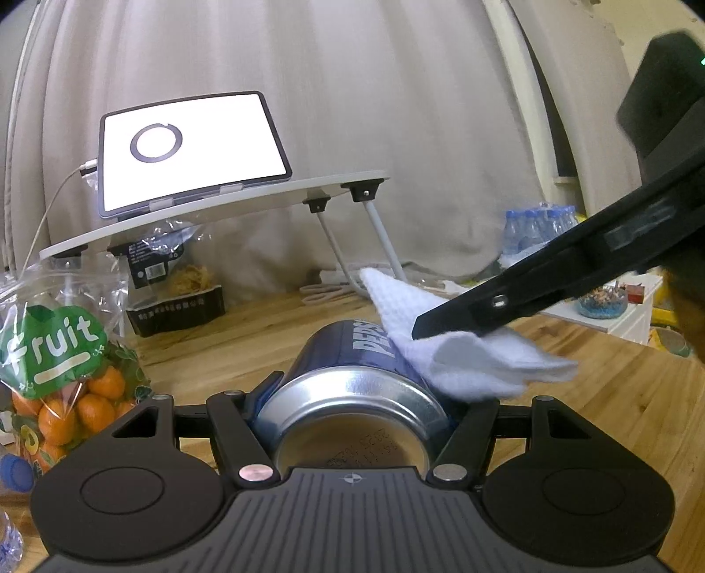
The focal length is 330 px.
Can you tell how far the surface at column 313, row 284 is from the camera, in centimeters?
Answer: 75.5 centimeters
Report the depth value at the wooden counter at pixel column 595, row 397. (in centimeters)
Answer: 20.0 centimeters
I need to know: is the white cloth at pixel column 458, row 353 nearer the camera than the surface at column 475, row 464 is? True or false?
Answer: False
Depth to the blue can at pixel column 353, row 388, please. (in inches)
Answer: 3.6 inches
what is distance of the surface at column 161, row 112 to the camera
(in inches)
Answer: 13.0 inches
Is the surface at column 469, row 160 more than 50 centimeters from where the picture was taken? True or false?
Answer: True
